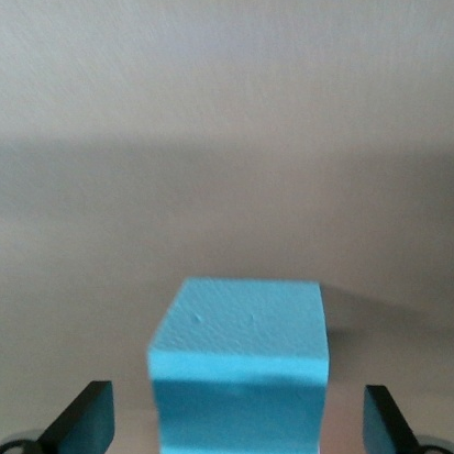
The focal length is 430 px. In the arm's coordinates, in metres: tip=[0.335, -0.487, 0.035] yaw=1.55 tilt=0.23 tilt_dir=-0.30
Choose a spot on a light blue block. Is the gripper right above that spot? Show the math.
Light blue block: pixel (242, 387)
Where the gripper would land: (239, 406)
Offset right in the picture ≈ 0.004 m
Offset up in the picture ≈ 0.022 m
Picture right, in the arm's axes = (cos(yaw), sin(yaw)) = (cos(1.55), sin(1.55)) = (0.021, 1.000)
Picture up, in the arm's axes = (-sin(yaw), cos(yaw)) = (-1.000, 0.021)
Move = offset right × picture right + offset up × picture up = 0.004 × (0.021, 1.000) + 0.022 × (-1.000, 0.021) = (-0.022, 0.004) m
Target = tip + move = (0.335, -0.487) + (-0.022, 0.004) = (0.313, -0.483) m
Length of the move = √((-0.022)² + 0.004²) = 0.022 m
Lined up (within 0.02 m)? 0.022 ≥ 0.02, so no
